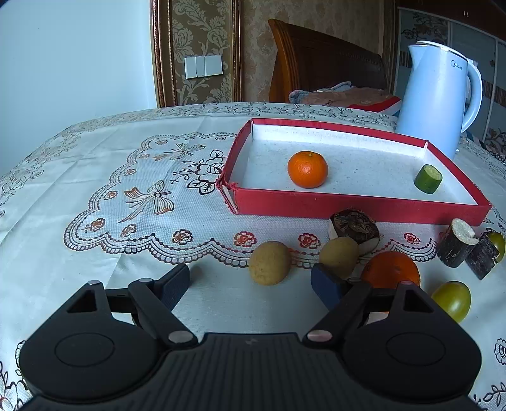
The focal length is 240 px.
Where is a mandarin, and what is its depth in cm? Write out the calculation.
Pixel: (307, 168)
Endpoints: (287, 169), (328, 169)
Size in the image = 328 - 287 = 41 px
Actual size: about 4.3 cm
Depth = focal length * actual size / size in the image = 240 * 4.3 / 41 = 25.2 cm
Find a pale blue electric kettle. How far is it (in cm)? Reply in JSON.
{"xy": [437, 94], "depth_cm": 29.7}
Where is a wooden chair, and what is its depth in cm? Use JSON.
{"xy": [322, 60], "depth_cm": 120.9}
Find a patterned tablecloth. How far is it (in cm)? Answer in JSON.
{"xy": [126, 196], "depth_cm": 24.3}
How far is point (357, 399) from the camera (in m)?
0.035
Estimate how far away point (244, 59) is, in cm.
98.6
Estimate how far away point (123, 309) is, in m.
0.086
